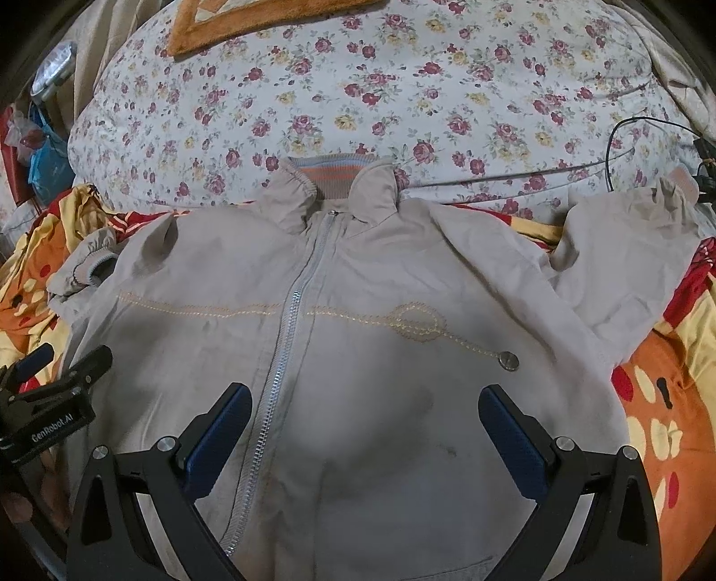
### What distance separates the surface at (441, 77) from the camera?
Along the camera's viewing axis, the surface at (441, 77) is 25.8 centimetres out.

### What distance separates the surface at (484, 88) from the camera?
Along the camera's viewing axis, the surface at (484, 88) is 25.1 centimetres out.

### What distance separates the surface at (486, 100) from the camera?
Along the camera's viewing axis, the surface at (486, 100) is 25.3 centimetres out.

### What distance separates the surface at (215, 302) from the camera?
Along the camera's viewing axis, the surface at (215, 302) is 19.7 centimetres out.

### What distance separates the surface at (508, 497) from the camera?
Along the camera's viewing axis, the surface at (508, 497) is 9.6 centimetres out.

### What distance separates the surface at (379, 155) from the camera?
Along the camera's viewing axis, the surface at (379, 155) is 29.3 centimetres out.

